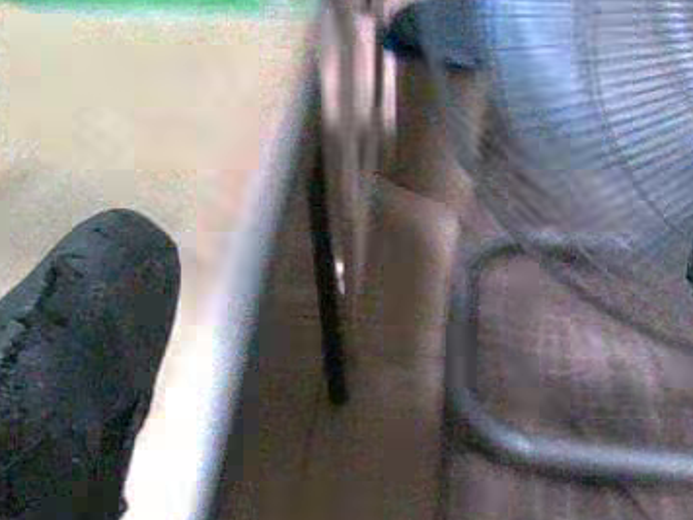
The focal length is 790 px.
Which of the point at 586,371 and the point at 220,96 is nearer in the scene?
the point at 220,96

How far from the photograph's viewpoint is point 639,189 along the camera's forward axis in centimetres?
42.6

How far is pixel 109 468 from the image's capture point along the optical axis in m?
0.081

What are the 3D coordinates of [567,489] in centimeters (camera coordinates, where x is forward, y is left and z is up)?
(54.4, -15.0, -15.5)

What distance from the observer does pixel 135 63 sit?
36.1cm

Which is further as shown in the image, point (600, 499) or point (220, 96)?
point (600, 499)

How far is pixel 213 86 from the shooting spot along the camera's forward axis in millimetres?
344

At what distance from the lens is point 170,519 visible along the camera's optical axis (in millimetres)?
204

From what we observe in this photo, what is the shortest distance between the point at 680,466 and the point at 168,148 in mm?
402

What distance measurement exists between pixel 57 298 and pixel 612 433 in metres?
0.530

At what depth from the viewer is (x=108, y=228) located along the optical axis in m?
0.092

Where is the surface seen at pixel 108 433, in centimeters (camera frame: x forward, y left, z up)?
(8.1, 2.4, -1.7)

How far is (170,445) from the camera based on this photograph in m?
0.216

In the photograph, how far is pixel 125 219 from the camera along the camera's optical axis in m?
0.096

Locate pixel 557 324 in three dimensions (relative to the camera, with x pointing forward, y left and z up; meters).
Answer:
(0.640, -0.172, -0.051)

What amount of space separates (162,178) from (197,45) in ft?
0.336

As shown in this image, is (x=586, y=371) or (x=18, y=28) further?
(x=586, y=371)

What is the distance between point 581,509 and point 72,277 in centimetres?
51.9

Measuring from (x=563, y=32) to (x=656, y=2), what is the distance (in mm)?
49

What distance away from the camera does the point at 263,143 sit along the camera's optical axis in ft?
1.030
